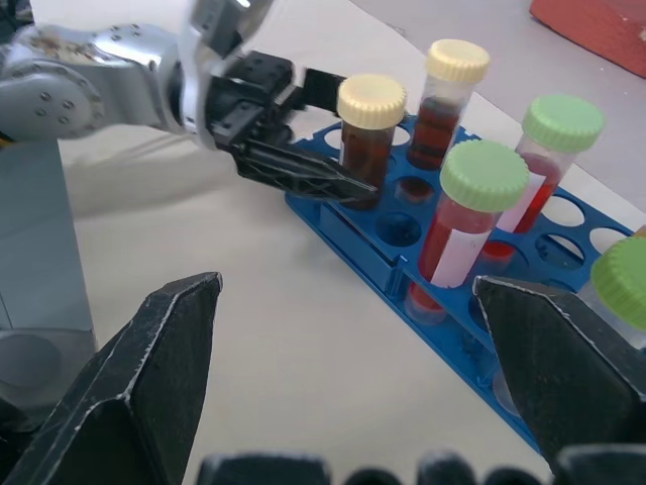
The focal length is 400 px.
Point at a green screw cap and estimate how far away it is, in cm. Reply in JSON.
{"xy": [482, 176], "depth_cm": 16.3}
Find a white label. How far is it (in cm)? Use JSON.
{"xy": [462, 248], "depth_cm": 19.0}
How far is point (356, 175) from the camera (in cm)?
22.7
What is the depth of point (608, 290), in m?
0.141
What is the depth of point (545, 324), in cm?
7.5
